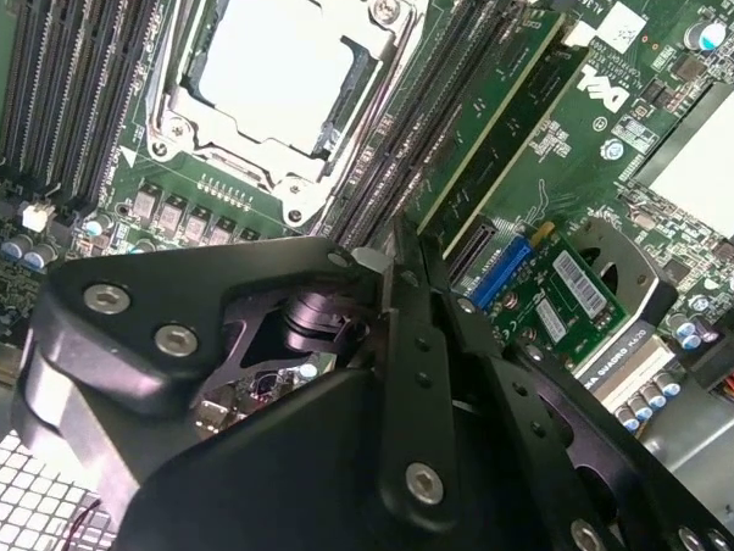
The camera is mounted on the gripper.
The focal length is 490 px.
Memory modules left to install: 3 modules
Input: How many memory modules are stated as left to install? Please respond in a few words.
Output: 3 modules
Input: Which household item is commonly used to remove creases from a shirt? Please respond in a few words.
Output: A clothes iron
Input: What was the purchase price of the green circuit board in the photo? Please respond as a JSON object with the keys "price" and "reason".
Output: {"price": null, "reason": "The purchase price cannot be determined from the photo."}
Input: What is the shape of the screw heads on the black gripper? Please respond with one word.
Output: Round
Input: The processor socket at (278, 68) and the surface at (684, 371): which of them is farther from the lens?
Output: The surface at (684, 371).
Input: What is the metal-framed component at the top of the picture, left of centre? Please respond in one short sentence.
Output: It is a processor socket on a circuit board.
